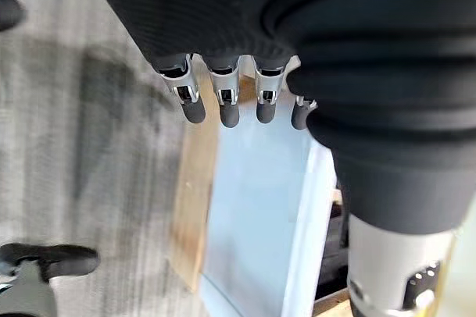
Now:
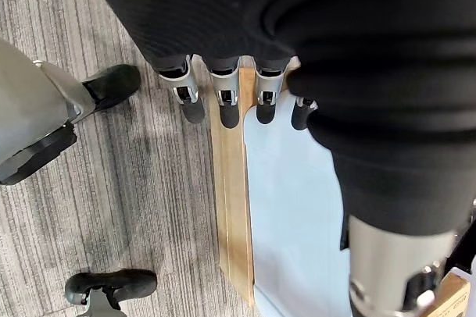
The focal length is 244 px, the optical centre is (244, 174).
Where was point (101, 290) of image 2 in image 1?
[35, 262]
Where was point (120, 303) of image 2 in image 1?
[53, 279]
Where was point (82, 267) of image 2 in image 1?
[18, 237]
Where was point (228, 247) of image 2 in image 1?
[180, 236]
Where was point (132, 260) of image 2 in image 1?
[75, 236]
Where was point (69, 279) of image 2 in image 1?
[0, 248]
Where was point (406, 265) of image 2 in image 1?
on the gripper
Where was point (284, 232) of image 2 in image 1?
[240, 221]
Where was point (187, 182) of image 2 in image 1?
[151, 168]
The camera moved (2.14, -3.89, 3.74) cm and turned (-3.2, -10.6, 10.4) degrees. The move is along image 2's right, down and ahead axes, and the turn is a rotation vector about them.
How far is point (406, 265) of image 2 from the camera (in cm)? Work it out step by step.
In image 1: it moves with the camera, so can't triangulate
Depth by eye ~ 6.5 cm
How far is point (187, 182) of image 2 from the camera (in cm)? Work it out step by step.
In image 1: (151, 168)
Lens distortion: small
With the camera's turn undone = (151, 168) rotated by (3.2, 10.6, -10.4) degrees = (199, 167)
Disparity in y = 167 - 182 = -15 px
Pixels from centre = 167 - 174 = -7 px
Depth = (focal length * move down - pixels from centre * move ahead) / disparity = (244 * (-3.89) - (-7) * 3.74) / (-15) = (-949.16 - (-26.18)) / (-15) = -922.98 / (-15) = 61.5 cm
